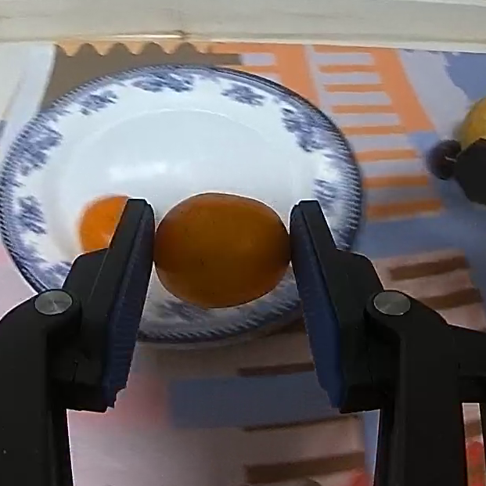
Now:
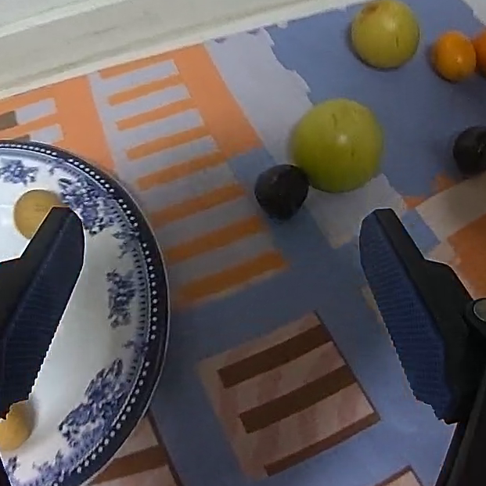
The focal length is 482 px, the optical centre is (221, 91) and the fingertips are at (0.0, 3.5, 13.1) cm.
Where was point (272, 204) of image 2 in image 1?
[441, 167]
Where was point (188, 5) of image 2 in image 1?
[386, 17]
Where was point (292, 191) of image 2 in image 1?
[459, 162]
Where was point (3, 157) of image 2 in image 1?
[233, 82]
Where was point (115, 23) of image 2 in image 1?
[328, 13]
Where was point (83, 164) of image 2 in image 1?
[306, 102]
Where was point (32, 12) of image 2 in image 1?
out of view
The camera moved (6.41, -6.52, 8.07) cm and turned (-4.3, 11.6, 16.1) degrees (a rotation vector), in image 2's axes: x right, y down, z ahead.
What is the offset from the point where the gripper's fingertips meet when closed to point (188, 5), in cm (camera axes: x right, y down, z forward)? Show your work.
Match in image 1: (386, 17)
Lens distortion: too large to triangulate
Depth ≈ 36.3 cm
Right of the camera = (x − centre x) × depth / focal length = (188 − 221) × 36.3 / 482 = -2.5 cm
Down from the camera = (y − centre y) × depth / focal length = (5 − 91) × 36.3 / 482 = -6.5 cm
From the fingertips = (right, down, depth) − fingertips = (-2.5, -6.5, 36.3) − (0.0, 3.5, 13.1) = (-2.5, -10.0, 23.2) cm
Is that point where the fingertips would close? no
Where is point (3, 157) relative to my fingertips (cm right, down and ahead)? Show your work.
Match in image 1: (233, 82)
Lens distortion: too large to triangulate
Depth ≈ 26.9 cm
Right of the camera ≈ -13.2 cm
Down from the camera ≈ 4.0 cm
From the fingertips = (right, down, depth) − fingertips = (-13.2, 4.0, 26.9) − (0.0, 3.5, 13.1) = (-13.2, 0.5, 13.8) cm
Is that point where the fingertips would close? no
